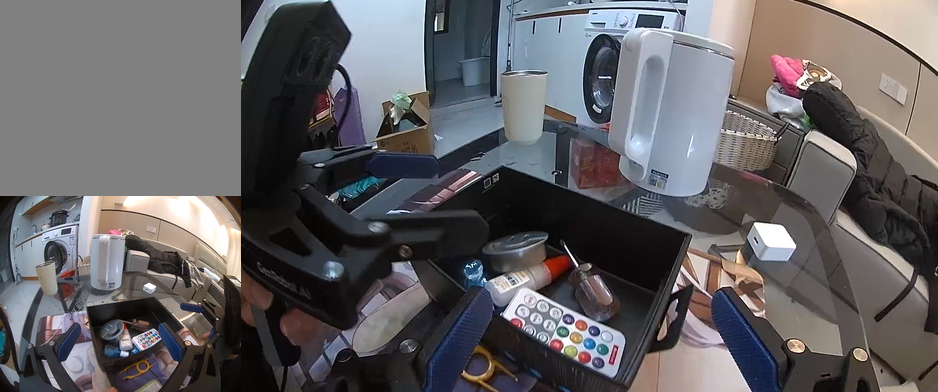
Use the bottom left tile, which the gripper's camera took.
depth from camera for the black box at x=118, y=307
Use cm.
That's 20.8 centimeters.

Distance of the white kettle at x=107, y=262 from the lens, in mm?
Its depth is about 265 millimeters.

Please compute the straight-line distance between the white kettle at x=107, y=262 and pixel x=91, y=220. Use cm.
I get 105.5 centimeters.

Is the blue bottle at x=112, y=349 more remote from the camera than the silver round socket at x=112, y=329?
No

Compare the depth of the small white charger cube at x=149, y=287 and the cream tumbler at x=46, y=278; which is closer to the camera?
The cream tumbler is nearer.

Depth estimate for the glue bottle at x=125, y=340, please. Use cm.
Approximately 17.4 centimeters.

